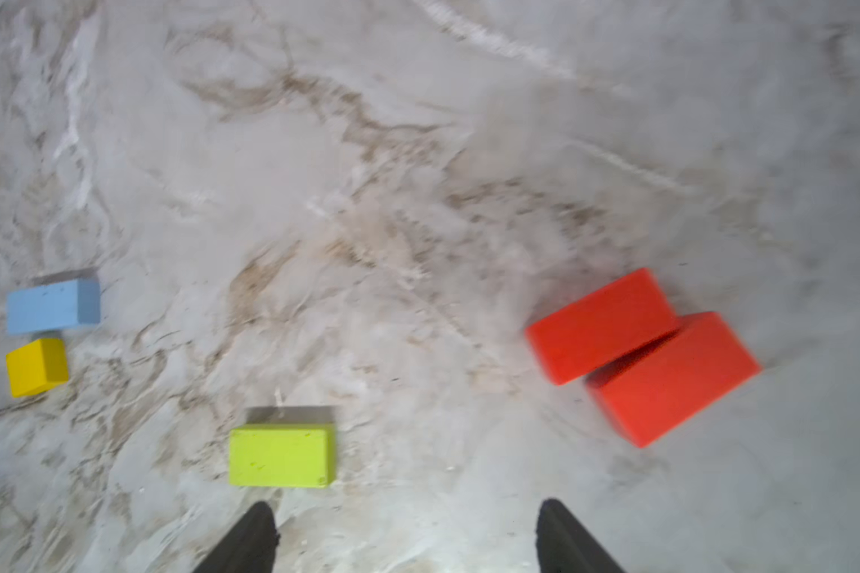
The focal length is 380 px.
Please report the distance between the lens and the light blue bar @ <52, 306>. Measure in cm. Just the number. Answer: 26
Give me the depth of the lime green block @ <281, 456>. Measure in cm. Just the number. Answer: 21
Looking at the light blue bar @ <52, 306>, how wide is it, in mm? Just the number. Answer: 30
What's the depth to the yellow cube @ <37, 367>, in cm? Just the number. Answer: 25
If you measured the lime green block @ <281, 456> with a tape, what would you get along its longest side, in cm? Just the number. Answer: 6
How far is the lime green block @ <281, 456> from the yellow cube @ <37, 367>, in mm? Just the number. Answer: 187
